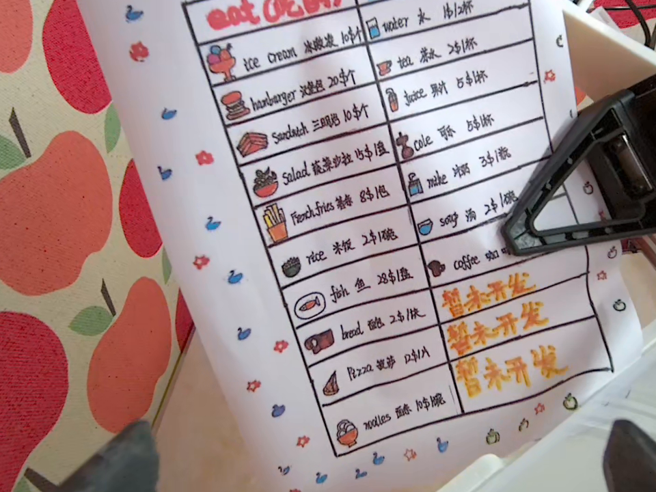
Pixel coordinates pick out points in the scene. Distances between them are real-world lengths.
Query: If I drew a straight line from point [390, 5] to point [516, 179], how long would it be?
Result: 8.7 cm
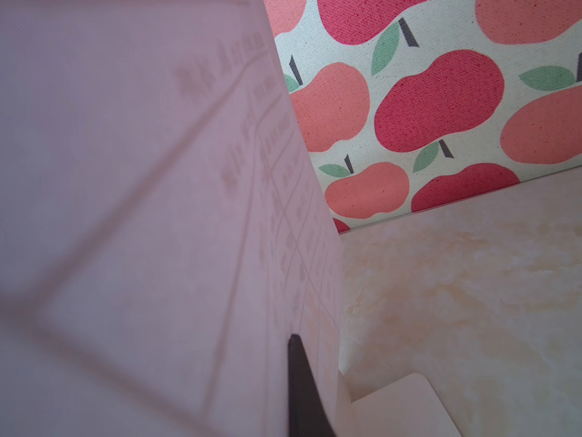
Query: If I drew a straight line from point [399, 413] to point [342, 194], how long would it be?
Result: 38.2 cm
